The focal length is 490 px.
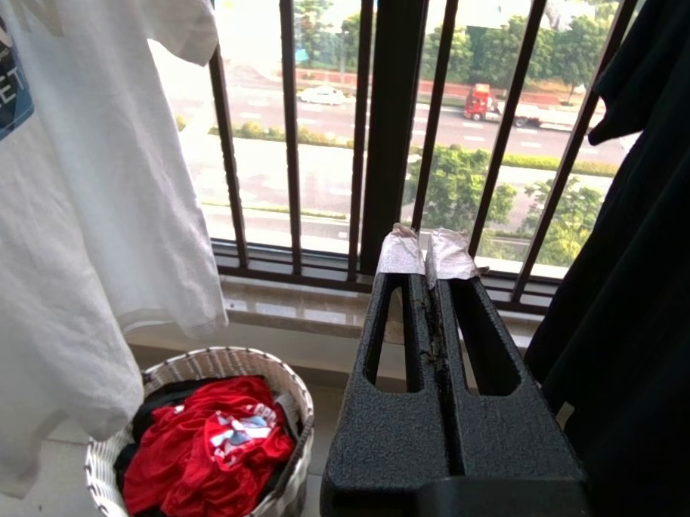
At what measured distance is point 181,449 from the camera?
78.2 cm

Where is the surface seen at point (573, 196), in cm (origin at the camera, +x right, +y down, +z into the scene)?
(44.0, -11.9, 90.8)

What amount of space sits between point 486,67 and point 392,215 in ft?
1.228

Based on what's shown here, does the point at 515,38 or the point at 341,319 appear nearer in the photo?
the point at 515,38

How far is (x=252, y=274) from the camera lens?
4.028 feet

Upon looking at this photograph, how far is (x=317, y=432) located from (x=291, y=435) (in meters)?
0.354

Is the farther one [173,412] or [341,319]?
[341,319]

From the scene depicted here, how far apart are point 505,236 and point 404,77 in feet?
1.351

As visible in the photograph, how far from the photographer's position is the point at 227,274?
122.5cm

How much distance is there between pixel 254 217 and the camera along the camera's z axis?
1203mm

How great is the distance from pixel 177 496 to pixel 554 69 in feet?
2.824

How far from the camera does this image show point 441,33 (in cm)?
73.6

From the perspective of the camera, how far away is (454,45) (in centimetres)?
74.8

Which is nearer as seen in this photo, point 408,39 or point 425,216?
point 408,39

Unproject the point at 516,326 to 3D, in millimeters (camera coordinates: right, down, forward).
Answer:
(404, 160, 1121)

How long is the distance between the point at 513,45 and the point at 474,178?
264 millimetres

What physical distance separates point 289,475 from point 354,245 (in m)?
0.518

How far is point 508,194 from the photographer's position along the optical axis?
93.6 centimetres

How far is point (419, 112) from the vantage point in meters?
0.858

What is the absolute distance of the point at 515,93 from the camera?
776mm

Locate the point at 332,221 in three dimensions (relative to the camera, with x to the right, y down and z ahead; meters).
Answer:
(-0.028, -0.087, 1.165)
